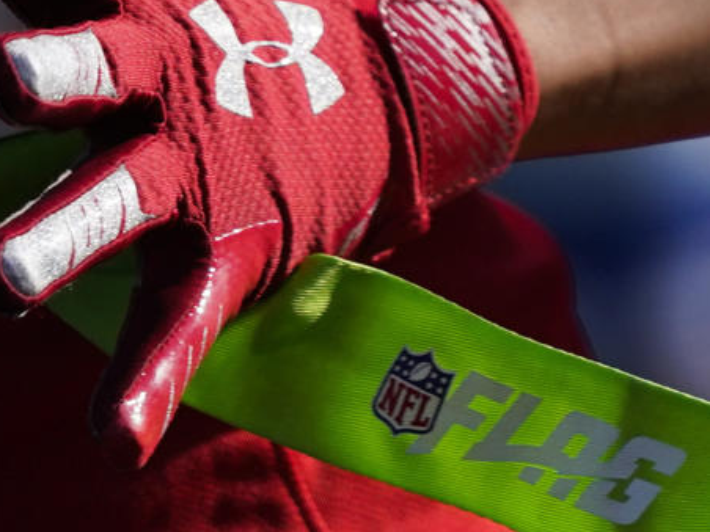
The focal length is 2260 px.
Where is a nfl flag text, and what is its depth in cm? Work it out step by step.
Position in the image: (509, 418)
Edge pixels: (380, 383), (660, 487)
Apparent size = √((660 − 380)² + (487 − 383)²) = 299 px
Real size ≈ 9.2 cm
Depth = focal length × real size ÷ apparent size = 2260 × 9.2 ÷ 299 = 69.5 cm
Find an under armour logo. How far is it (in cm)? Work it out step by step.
Position in the image: (250, 54)
Edge pixels: (190, 18), (341, 80)
Apparent size = √((341 − 190)² + (80 − 18)²) = 163 px
Real size ≈ 4.8 cm
Depth = focal length × real size ÷ apparent size = 2260 × 4.8 ÷ 163 = 66.6 cm
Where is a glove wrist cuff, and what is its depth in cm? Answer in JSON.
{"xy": [450, 58], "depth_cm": 69.0}
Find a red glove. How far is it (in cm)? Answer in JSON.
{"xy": [214, 94], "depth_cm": 64.7}
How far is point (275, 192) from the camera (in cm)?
65.4
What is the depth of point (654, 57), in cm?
72.8
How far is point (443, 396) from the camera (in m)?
0.691
